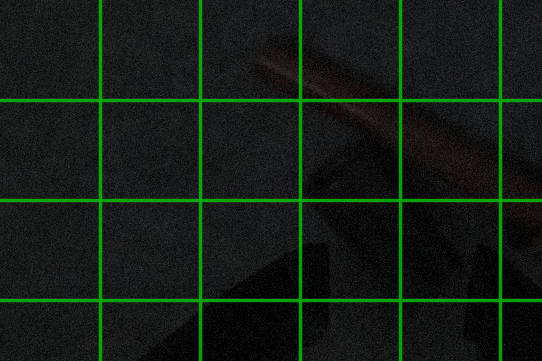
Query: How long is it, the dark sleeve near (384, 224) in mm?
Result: 37
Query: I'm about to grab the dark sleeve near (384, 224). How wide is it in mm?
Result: 18
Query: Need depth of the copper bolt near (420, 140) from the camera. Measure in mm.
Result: 132
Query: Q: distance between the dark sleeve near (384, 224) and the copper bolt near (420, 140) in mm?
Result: 19
